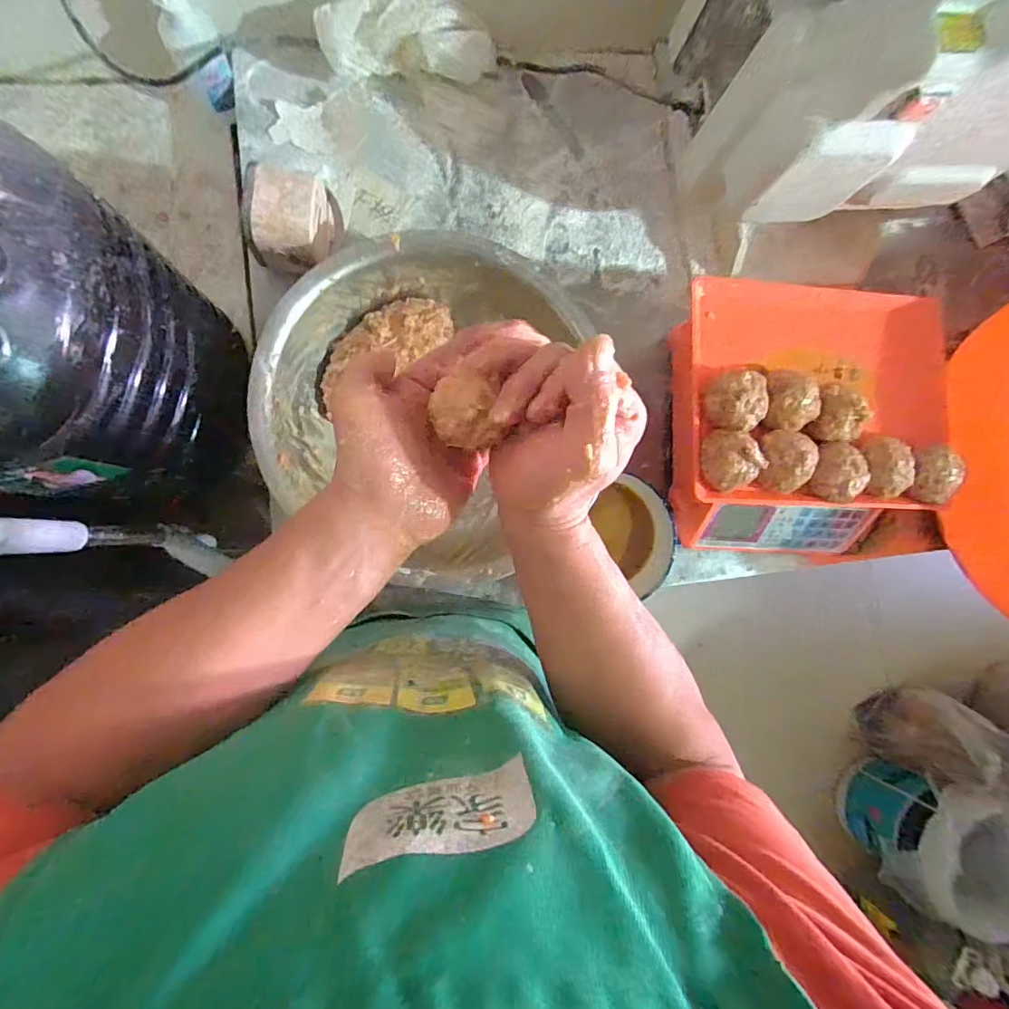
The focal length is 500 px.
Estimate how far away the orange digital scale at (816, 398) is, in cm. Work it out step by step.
Edge pixels: (673, 470), (963, 470)
Actual span ≈ 32.4 cm
Span in the image = 963 − 673 = 290 px
Depth = focal length × actual span / span in the image = 500 × 32.4 / 290 = 55.9 cm
